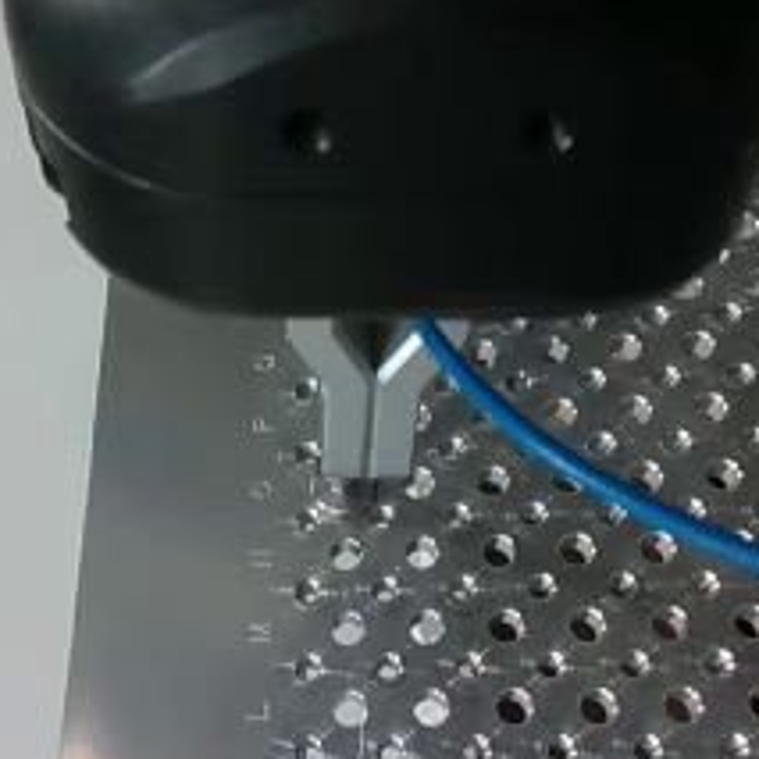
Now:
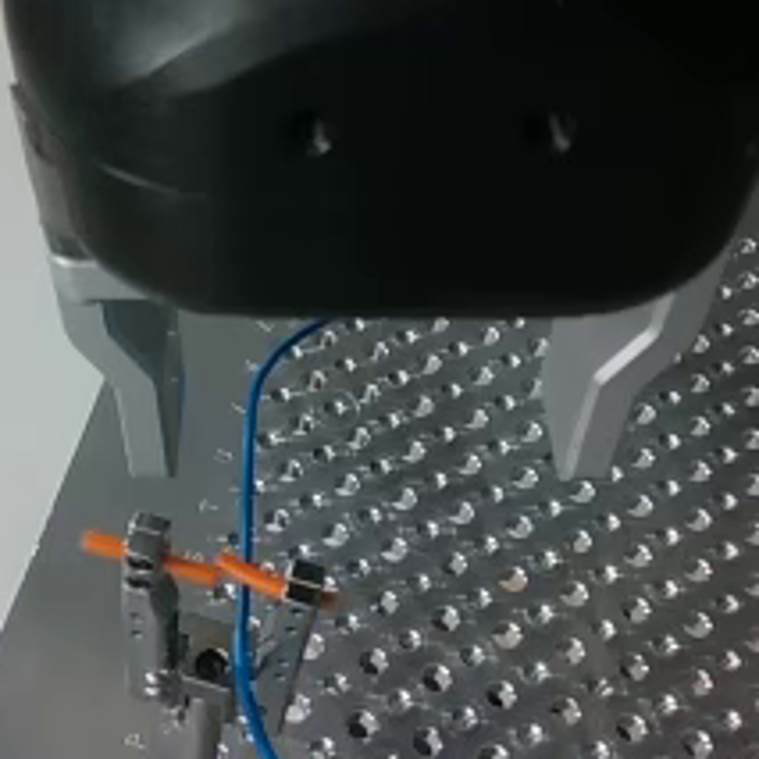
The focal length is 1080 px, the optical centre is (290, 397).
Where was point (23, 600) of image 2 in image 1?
[111, 334]
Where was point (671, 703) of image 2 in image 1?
out of view
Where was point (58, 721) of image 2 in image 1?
[181, 430]
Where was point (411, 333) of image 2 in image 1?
out of view
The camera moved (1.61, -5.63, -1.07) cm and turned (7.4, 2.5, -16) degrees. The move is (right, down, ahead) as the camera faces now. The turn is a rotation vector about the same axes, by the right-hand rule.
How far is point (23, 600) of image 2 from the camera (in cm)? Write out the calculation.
Same point in image 1: (111, 334)
Lens distortion: small
Without the rotation = (111, 334) rotated by (-7.4, -2.5, 16) degrees = (68, 418)
Parallax in y = 418 - 600 = -182 px
Pixels from centre = 418 - 397 = 21 px
Depth = (focal length * move down - pixels from centre * move ahead) / parallax = (1080 * (-5.63) - 21 * (-1.07)) / (-182) = (-6080.4 - (-22.47)) / (-182) = -6057.93 / (-182) = 33.3 cm
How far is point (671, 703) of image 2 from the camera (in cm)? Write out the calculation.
Same point in image 1: out of view, so can't triangulate
Depth by eye ~ 33.7 cm
